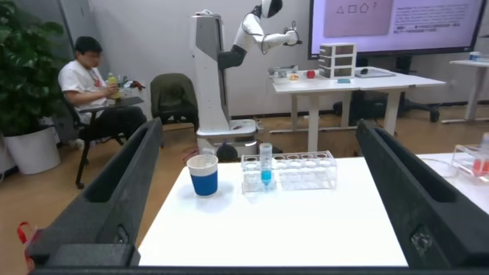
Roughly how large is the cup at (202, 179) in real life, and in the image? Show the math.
Physical size ~ 10.2 cm
Edges: (202, 155), (202, 195)
Size in pixels = 195 - 155 = 40 px
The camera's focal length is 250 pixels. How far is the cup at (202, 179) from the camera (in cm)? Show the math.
Depth = focal length * physical size / size in pixels = 250 * 10.2 / 40 = 63.8 cm
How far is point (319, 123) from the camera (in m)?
3.266
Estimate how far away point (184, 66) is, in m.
3.434
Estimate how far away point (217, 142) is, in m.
2.351
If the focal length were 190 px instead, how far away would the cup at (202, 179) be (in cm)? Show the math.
Depth = focal length * physical size / size in pixels = 190 * 10.2 / 40 = 48.4 cm
